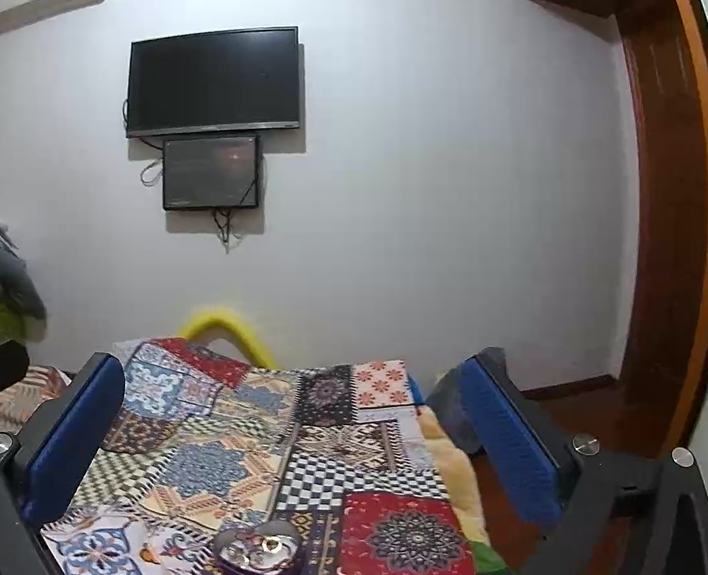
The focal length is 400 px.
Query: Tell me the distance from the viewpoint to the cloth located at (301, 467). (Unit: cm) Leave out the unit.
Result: 56.1
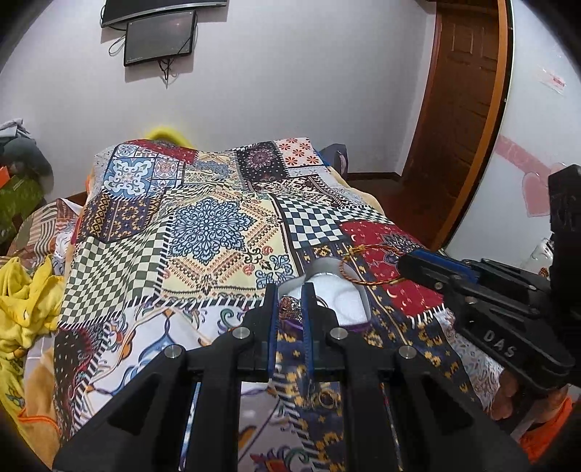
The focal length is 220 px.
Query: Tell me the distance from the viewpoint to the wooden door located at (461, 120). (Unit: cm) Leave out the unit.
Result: 120.5
